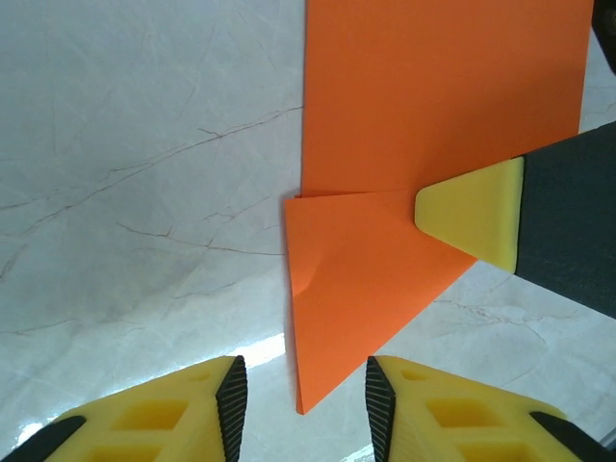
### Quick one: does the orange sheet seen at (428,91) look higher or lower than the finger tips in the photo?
Higher.

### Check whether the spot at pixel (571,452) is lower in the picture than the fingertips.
Yes.

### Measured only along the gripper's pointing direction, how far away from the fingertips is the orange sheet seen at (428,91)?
Approx. 11.7 cm.

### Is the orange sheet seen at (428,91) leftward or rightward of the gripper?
Right.

